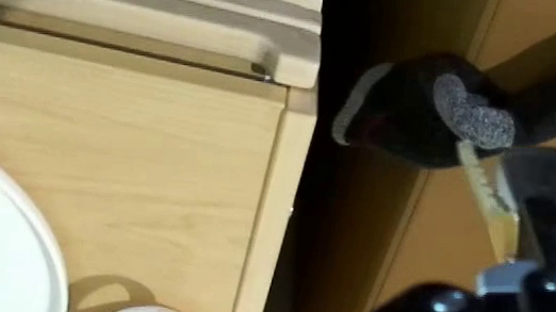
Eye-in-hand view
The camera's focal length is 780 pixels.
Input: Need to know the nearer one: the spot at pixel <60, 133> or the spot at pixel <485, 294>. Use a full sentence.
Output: Weighing the spot at pixel <60, 133> against the spot at pixel <485, 294> for camera distance, the nearer is the spot at pixel <485, 294>.
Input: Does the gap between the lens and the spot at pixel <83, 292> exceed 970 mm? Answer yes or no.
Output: no
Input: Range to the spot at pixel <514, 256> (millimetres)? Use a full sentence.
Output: Seen from the camera, the spot at pixel <514, 256> lies at a depth of 158 mm.
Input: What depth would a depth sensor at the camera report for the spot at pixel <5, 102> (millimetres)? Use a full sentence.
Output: The distance between the lens and the spot at pixel <5, 102> is 458 mm.
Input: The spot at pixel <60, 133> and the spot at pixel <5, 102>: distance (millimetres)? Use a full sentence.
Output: In the real scene, the spot at pixel <60, 133> and the spot at pixel <5, 102> are separated by 31 mm, point to point.
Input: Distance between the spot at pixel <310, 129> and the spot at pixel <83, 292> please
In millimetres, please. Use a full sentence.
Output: The real-world distance between the spot at pixel <310, 129> and the spot at pixel <83, 292> is approximately 196 mm.
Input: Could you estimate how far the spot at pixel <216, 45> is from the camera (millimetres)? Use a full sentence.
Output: From the lens, the spot at pixel <216, 45> is about 462 mm away.
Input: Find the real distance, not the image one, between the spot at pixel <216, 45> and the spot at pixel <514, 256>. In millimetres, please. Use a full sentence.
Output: The segment joining the spot at pixel <216, 45> and the spot at pixel <514, 256> has a length of 326 mm.
